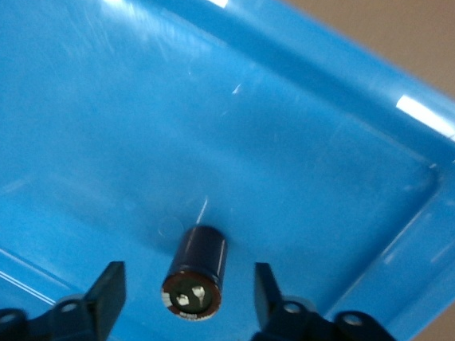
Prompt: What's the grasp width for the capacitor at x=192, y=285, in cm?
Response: ~2.7 centimeters

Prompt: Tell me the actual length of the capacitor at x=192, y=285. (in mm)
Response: ~53 millimeters

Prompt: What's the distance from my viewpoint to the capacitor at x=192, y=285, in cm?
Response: ~14.5 centimeters

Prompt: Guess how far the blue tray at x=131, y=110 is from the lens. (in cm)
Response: ~17.3 centimeters

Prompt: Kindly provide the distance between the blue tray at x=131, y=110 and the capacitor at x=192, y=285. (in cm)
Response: ~9.8 centimeters

